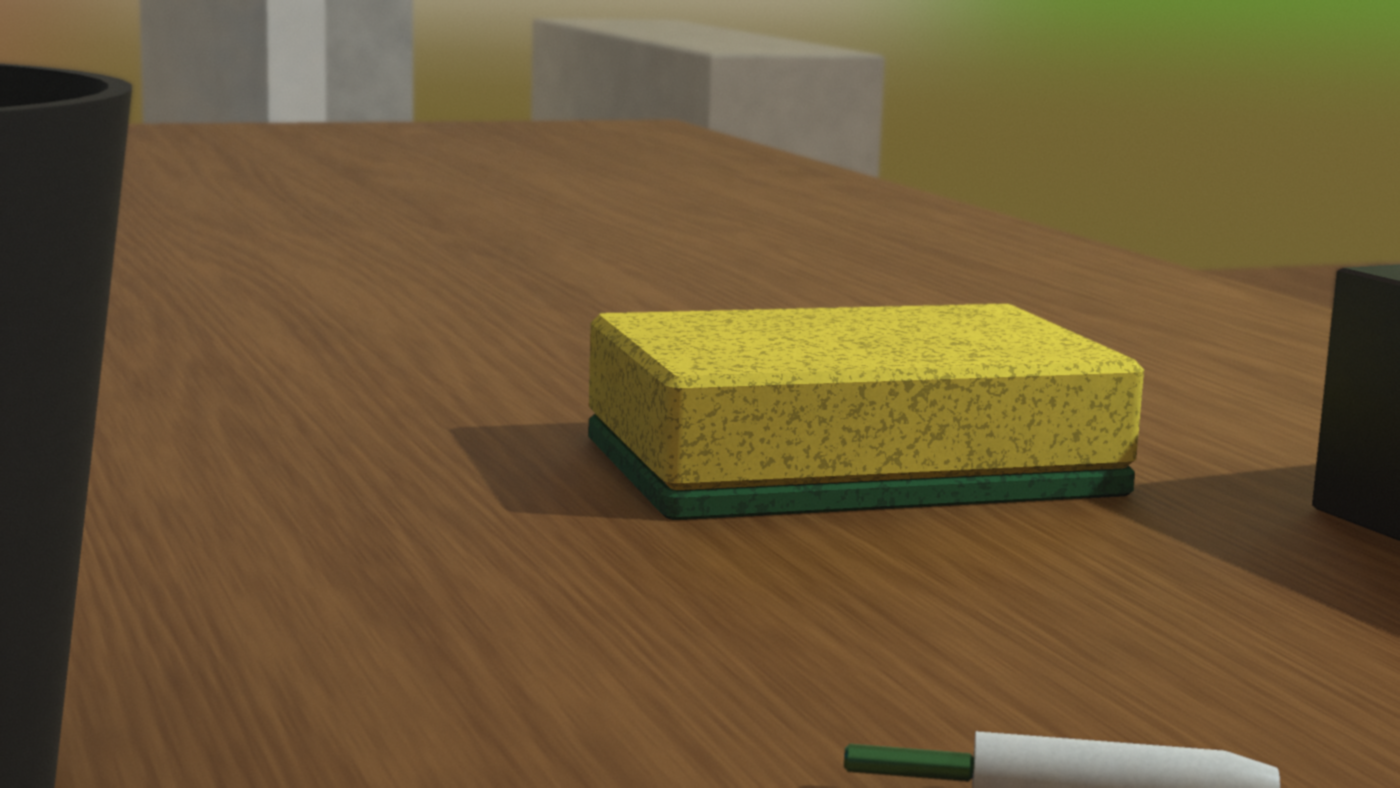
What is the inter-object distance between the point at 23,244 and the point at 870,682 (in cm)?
15.4

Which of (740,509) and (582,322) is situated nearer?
(740,509)

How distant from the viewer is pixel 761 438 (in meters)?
0.42

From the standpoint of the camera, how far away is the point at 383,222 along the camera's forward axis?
0.79 m

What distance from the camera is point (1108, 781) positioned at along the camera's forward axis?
283 millimetres

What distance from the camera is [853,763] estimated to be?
0.29 meters

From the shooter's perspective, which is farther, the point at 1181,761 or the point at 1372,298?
the point at 1372,298

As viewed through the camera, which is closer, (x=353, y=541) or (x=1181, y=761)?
(x=1181, y=761)

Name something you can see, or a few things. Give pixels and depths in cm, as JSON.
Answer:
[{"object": "sponge", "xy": [859, 409], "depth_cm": 42.4}]

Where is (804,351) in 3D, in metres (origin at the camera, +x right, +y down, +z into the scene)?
(0.022, -0.009, 0.440)

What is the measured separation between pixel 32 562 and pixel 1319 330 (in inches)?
18.41

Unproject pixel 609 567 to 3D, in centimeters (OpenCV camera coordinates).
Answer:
(-1.7, 3.2, 38.8)

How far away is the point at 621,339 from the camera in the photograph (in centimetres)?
45.0

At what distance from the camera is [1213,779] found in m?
0.28

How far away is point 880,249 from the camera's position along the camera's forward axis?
2.503 feet

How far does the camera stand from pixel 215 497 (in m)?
0.42

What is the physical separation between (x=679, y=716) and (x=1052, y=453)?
5.83 inches

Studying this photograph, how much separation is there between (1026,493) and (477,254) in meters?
0.33
